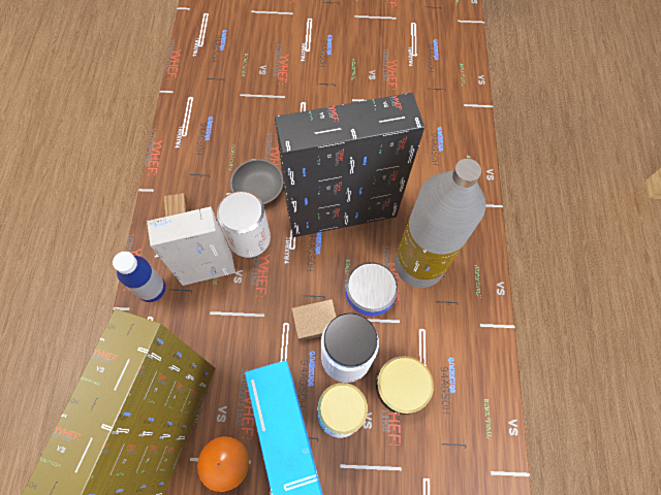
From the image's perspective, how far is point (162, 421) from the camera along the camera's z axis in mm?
623

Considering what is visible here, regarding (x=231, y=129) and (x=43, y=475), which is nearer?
(x=43, y=475)

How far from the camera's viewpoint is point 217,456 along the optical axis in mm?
689

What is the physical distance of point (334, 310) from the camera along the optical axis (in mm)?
816

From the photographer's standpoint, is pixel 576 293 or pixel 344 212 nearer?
pixel 344 212

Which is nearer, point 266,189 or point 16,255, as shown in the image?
point 266,189

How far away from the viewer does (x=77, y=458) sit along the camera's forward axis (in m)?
0.474

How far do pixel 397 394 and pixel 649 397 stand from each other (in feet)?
3.923

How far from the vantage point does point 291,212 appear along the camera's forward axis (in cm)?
79.7

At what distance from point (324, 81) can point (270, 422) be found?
686 mm

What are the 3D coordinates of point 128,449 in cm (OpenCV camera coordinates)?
(-21.7, 21.7, 54.1)

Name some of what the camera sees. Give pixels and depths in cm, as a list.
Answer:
- box (313,319): 81.0 cm
- can (404,385): 75.9 cm
- bowl (258,179): 92.6 cm
- bottle (139,276): 75.1 cm

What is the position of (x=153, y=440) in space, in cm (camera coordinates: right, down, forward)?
(-21.5, 23.5, 61.1)

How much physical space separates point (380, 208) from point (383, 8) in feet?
1.696

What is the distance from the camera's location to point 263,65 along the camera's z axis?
1033 mm

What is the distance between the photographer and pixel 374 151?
683 mm

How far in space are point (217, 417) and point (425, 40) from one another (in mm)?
845

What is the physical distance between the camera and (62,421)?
48.6cm
